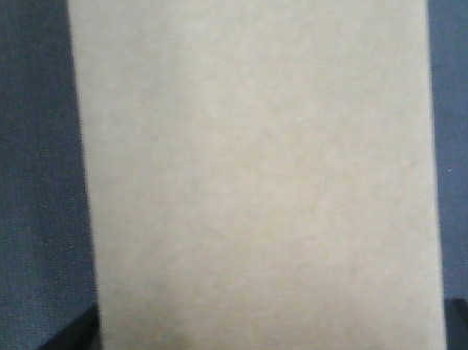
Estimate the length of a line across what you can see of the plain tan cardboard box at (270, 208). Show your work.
Real span ~ 5.1 cm
Opposite edges: (92, 218), (435, 199)
Span in the image = sqrt((435 - 92)**2 + (218 - 199)**2) = 344 px
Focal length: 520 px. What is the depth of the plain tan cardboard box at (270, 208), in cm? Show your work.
Depth = focal length * real span / span in the image = 520 * 5.1 / 344 = 7.7 cm
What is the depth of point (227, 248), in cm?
7.6
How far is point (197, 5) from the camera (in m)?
0.076
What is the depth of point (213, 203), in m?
0.076
